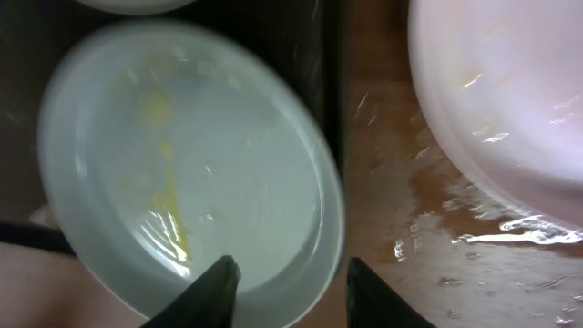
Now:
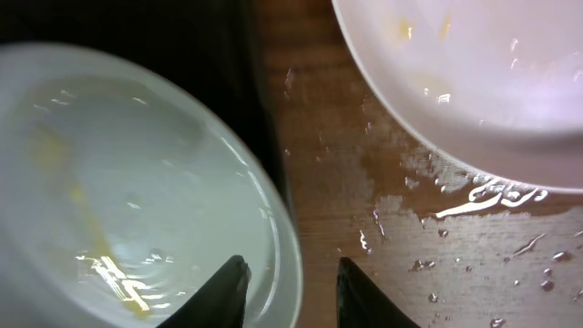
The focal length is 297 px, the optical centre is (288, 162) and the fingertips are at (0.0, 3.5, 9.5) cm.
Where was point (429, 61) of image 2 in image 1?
[482, 109]
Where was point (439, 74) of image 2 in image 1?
[491, 119]
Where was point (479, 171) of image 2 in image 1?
[513, 207]
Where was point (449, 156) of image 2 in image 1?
[489, 189]
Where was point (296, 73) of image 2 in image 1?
[369, 101]
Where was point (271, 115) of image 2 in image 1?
[344, 125]
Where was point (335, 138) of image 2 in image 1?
[390, 158]
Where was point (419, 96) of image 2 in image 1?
[468, 136]
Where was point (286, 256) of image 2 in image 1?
[327, 239]
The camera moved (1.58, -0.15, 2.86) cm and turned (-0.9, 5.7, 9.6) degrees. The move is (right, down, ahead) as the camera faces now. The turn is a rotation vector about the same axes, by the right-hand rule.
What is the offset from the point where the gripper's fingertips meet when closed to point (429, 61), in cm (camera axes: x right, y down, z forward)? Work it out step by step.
Same point in image 1: (482, 109)
Lens distortion: small
With the camera's turn undone = (482, 109) rotated by (0.9, -5.7, -9.6) degrees = (432, 80)
Shift in y = 80 - 61 = 19 px
Pixels from centre = 80 - 162 = -82 px
Depth = (focal length * move down - pixels from centre * move ahead) / shift = (297 * (-0.15) - (-82) * 2.86) / 19 = (-44.55 - (-234.52)) / 19 = 189.97 / 19 = 10.0 cm
Right of the camera = (x - centre x) * depth / focal length = (429 - 288) * 10.0 / 297 = 4.7 cm
Down from the camera = (y - centre y) * depth / focal length = (61 - 162) * 10.0 / 297 = -3.4 cm
Offset = (right, down, depth) - fingertips = (4.7, -3.4, 10.0) - (0.0, 3.5, 9.5) = (4.7, -6.9, 0.5) cm
Between the fingers? no
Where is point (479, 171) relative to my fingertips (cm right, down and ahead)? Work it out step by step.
Same point in image 1: (513, 207)
Lens distortion: small
With the camera's turn undone = (513, 207) rotated by (0.9, -5.7, -9.6) degrees = (473, 166)
Shift in x = 473 - 479 = -6 px, too small to triangulate
Estimated depth: about 11.0 cm
Right of the camera = (x - centre x) * depth / focal length = (479 - 288) * 11.0 / 297 = 7.1 cm
Down from the camera = (y - centre y) * depth / focal length = (171 - 162) * 11.0 / 297 = 0.3 cm
Offset = (right, down, depth) - fingertips = (7.1, 0.3, 11.0) - (0.0, 3.5, 9.5) = (7.1, -3.2, 1.5) cm
Between the fingers? no
